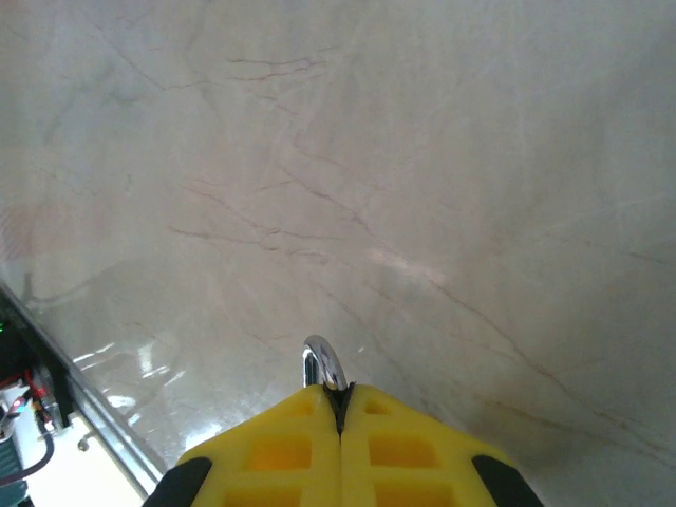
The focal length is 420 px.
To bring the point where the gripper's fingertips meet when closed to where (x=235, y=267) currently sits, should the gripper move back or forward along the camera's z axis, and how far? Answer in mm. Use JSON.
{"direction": "forward", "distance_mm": 44}

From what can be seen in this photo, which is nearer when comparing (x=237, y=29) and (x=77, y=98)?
(x=237, y=29)

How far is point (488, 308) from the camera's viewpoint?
0.270 feet

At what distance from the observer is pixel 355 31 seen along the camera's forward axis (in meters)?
0.09

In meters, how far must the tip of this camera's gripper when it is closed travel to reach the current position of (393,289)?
0.03

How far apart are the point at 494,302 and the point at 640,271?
0.080 feet

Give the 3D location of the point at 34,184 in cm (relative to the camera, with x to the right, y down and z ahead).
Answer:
(-18.8, -4.5, 25.9)

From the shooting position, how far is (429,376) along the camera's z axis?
0.10 meters

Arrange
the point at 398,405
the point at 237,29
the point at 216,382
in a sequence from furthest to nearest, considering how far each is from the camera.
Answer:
the point at 216,382 > the point at 237,29 > the point at 398,405

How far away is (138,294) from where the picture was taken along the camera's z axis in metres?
0.20

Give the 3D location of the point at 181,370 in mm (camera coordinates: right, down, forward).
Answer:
(-69, 52, 187)

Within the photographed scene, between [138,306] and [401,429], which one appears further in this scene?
[138,306]

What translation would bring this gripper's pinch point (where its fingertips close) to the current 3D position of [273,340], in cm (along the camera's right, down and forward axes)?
(-2.1, -0.7, 4.1)

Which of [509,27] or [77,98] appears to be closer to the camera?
[509,27]

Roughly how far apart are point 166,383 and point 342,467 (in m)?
0.17

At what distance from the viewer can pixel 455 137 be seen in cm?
7.8

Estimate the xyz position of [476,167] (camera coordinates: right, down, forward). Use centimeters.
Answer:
(2.7, -1.6, 7.6)

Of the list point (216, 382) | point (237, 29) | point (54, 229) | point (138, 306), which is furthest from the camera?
point (54, 229)

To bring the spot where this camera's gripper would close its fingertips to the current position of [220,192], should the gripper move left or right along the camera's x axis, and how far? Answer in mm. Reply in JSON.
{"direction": "left", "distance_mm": 37}

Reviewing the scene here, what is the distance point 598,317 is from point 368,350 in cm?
5.4

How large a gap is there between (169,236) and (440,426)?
4.96 inches

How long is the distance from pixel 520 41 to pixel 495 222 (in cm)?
3.0

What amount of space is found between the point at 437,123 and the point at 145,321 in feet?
0.57

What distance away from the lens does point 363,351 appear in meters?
0.11

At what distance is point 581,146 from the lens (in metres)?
0.07

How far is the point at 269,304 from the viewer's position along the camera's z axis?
0.13 metres

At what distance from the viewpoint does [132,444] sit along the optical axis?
269mm
